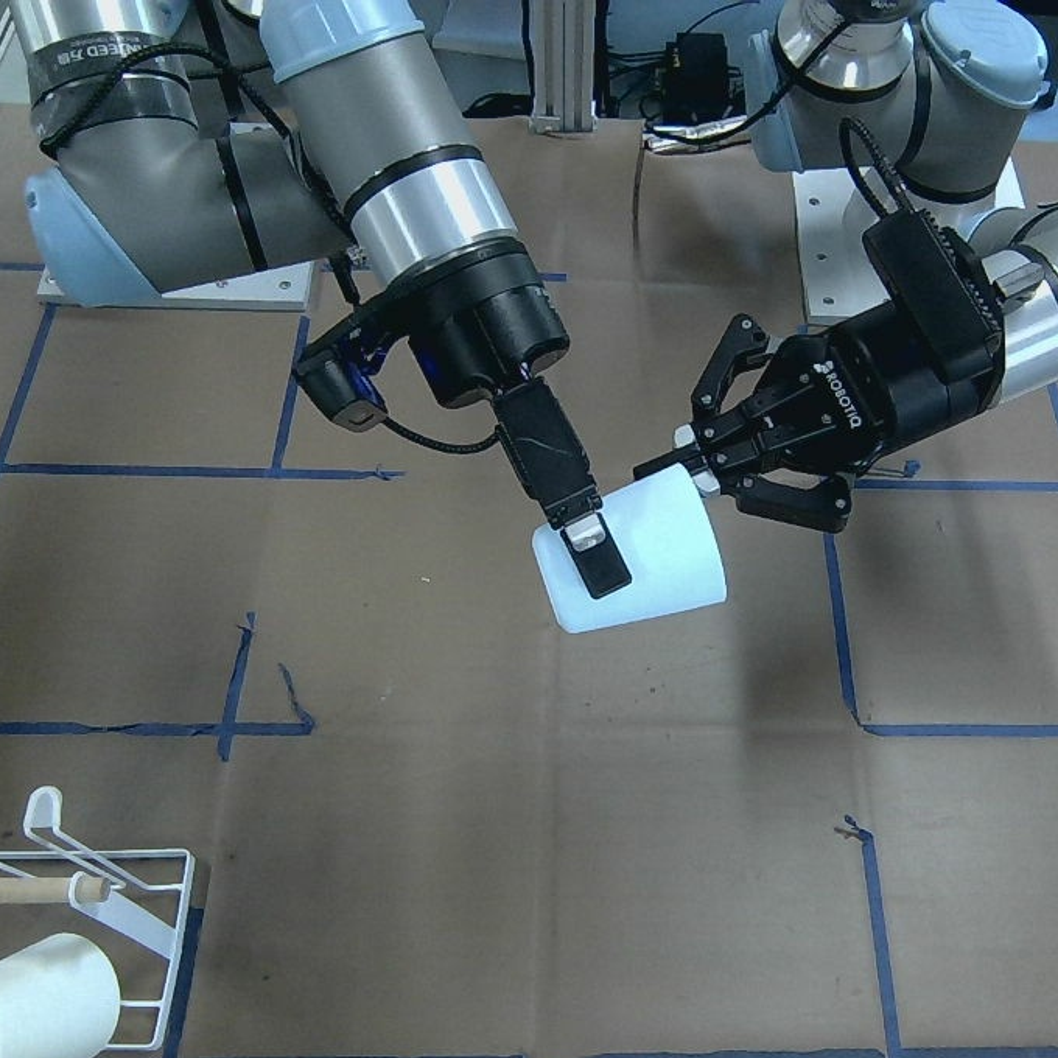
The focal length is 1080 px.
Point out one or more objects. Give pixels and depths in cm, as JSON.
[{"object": "aluminium frame post", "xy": [562, 30], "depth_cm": 108.5}]
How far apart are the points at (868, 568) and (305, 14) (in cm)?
61.6
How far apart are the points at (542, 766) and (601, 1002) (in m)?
0.178
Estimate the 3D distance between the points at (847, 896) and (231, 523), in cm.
59.5
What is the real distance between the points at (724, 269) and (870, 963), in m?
0.674
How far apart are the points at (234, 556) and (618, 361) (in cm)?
39.4
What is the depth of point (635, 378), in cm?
103.6
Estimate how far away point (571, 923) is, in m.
0.781
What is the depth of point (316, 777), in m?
0.828
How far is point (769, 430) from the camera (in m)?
0.558
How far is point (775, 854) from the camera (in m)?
0.812
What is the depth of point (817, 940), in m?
0.781
